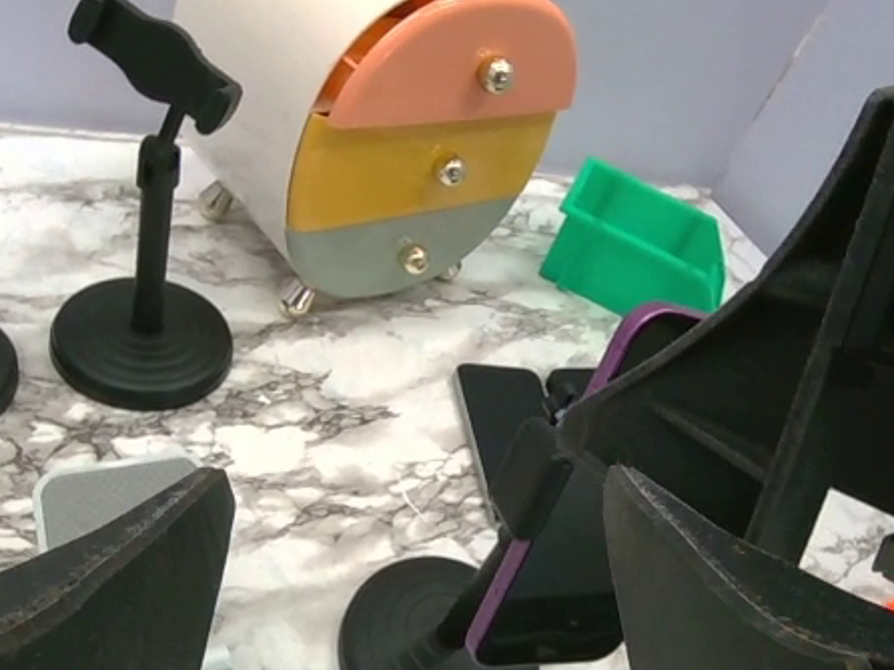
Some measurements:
Question: How far does the arm still need to advance before the fingertips are even with the black phone stand at <435, 666>? Tell me briefly.
Answer: 69 mm forward.

